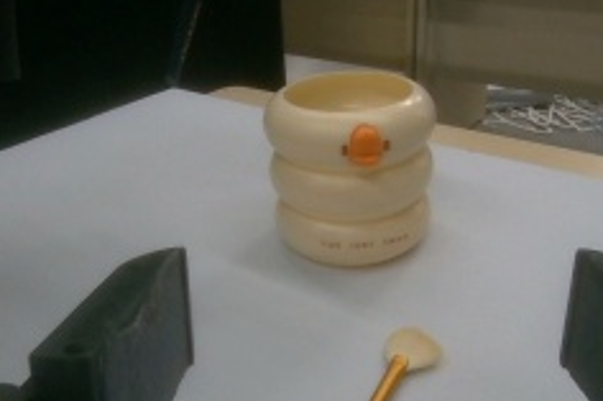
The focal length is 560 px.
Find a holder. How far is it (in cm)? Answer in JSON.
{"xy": [348, 167], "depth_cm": 30.4}
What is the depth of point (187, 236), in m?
0.393
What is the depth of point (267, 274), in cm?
34.8
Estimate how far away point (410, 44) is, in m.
1.759
